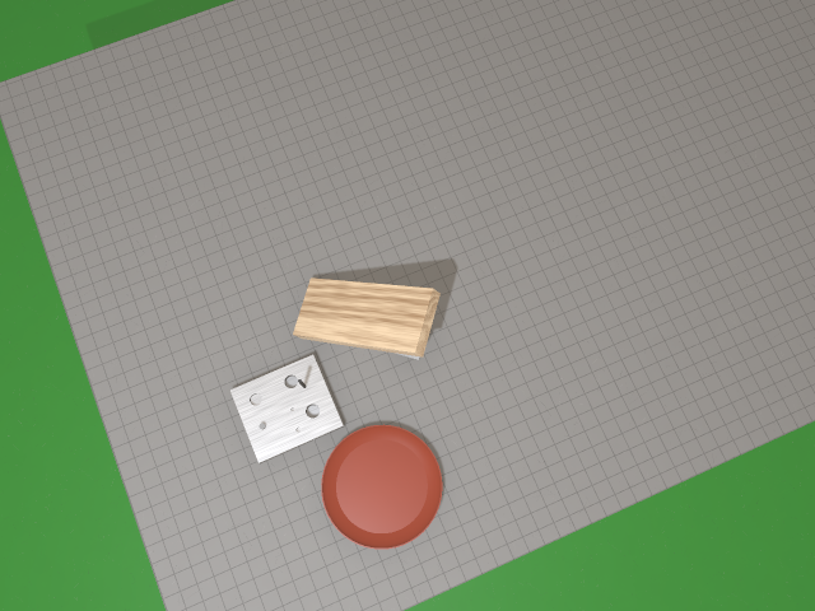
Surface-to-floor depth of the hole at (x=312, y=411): 0.015 metres
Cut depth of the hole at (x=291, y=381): 0.013 metres
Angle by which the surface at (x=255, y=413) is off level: 1 degree
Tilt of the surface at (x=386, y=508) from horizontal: 0 degrees
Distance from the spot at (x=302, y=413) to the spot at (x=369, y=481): 0.134 metres
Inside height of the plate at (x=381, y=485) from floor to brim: 0.014 metres
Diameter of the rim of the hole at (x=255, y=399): 0.017 metres
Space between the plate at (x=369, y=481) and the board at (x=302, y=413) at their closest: 0.015 metres
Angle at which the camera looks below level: 77 degrees
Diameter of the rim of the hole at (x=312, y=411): 0.020 metres
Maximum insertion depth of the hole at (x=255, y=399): 0.006 metres
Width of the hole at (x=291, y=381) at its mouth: 0.019 metres
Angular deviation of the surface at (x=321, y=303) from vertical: 55 degrees
